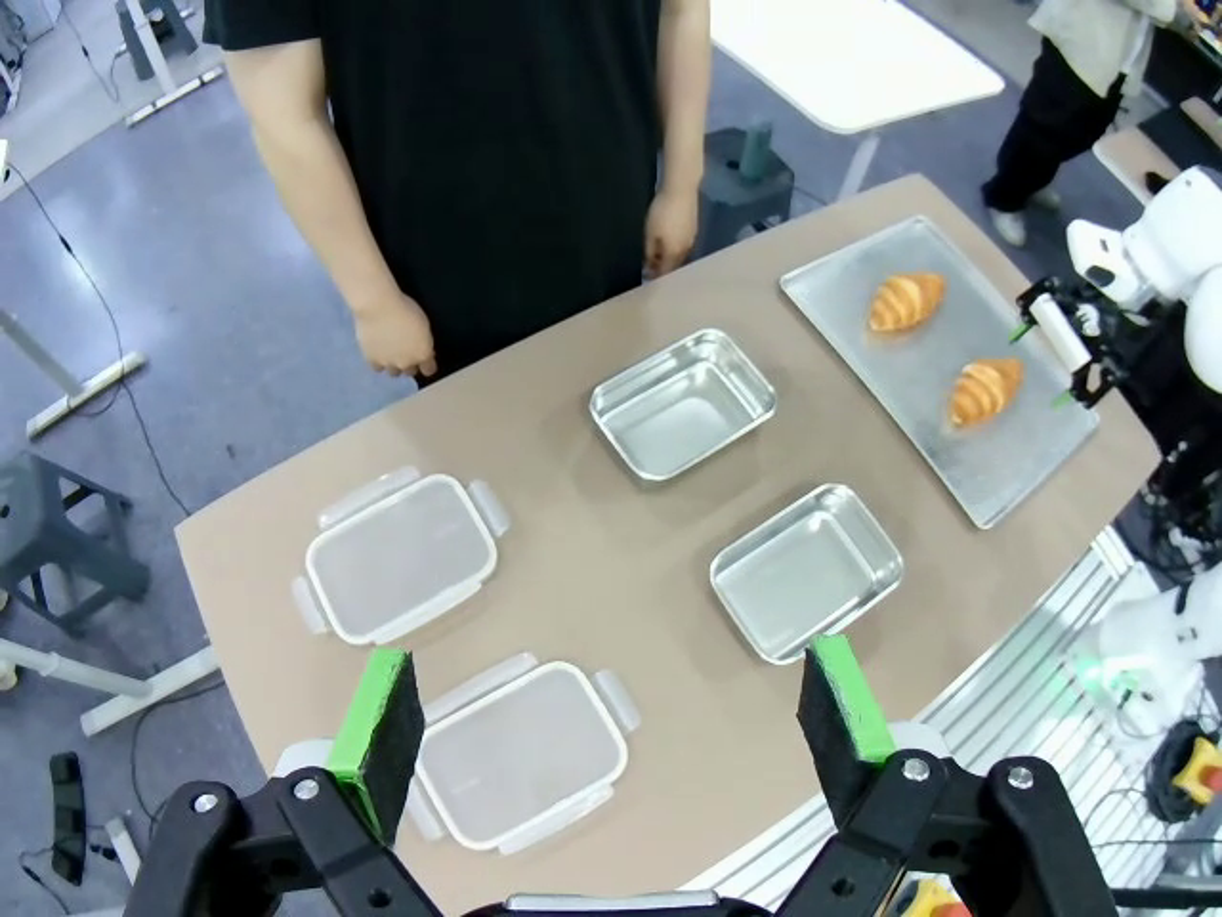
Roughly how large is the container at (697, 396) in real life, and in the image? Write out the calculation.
Real size: about 17.8 cm
Edges: (614, 446), (748, 362)
Apparent size = sqrt((748 - 614)^2 + (446 - 362)^2) = 158 px
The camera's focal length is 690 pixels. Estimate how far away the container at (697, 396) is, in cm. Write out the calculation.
Depth = focal length * real size / apparent size = 690 * 17.8 / 158 = 77.7 cm
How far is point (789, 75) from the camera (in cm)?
108.7
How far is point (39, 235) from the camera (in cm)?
199.5
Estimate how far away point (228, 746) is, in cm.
140.3
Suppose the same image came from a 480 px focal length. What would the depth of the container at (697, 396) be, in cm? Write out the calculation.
Depth = focal length * real size / apparent size = 480 * 17.8 / 158 = 54.1 cm
